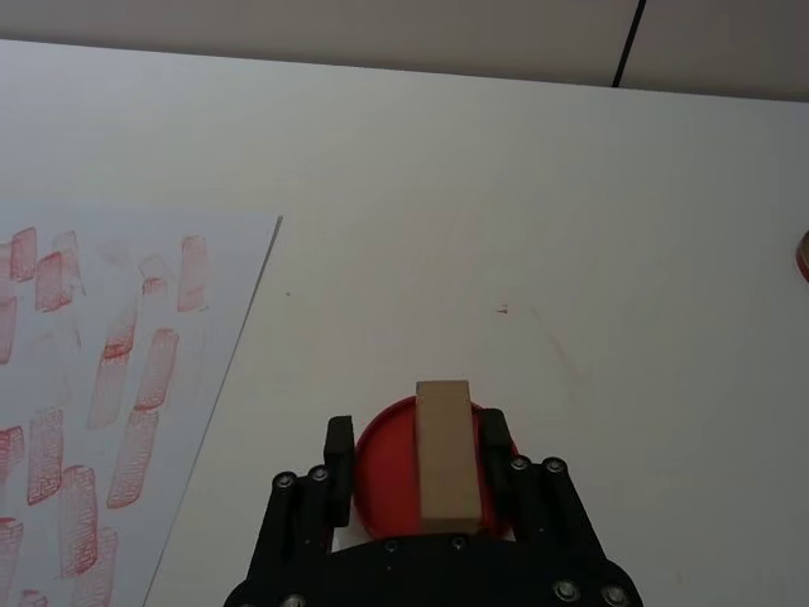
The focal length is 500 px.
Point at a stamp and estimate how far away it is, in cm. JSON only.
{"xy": [445, 457], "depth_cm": 15.3}
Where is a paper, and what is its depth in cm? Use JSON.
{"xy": [114, 381], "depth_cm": 22.1}
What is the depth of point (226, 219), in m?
0.27
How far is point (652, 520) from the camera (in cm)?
17.9
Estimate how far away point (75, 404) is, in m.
0.21
